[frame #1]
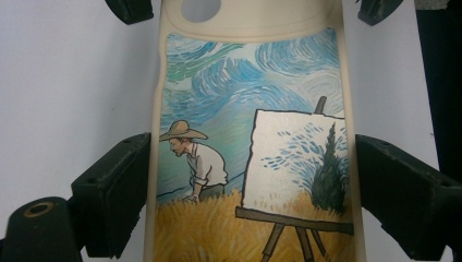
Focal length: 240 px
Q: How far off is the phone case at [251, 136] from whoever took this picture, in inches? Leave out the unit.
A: 3.1
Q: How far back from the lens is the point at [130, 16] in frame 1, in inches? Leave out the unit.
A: 4.1
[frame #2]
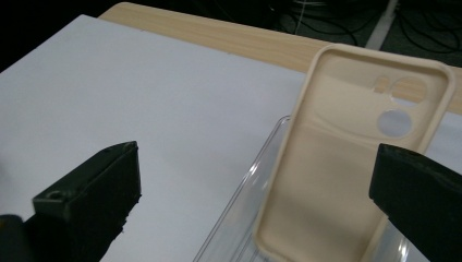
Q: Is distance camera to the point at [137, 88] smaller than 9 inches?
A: No
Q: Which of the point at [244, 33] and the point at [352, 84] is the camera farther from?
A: point at [244, 33]
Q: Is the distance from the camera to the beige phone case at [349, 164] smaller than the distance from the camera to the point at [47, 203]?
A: No
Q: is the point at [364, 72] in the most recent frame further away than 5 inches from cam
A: Yes
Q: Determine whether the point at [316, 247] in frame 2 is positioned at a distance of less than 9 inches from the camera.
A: Yes
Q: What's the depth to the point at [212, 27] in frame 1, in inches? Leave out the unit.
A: 3.5
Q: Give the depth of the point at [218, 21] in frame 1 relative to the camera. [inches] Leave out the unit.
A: 3.5
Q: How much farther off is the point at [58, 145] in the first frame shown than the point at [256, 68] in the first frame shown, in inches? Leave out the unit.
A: 4.5
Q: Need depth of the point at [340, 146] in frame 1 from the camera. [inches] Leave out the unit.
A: 3.1
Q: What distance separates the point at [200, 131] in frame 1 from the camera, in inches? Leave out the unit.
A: 3.2
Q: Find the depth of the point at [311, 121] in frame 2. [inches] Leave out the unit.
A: 7.1
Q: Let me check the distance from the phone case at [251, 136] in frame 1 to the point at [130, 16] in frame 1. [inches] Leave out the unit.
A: 3.1
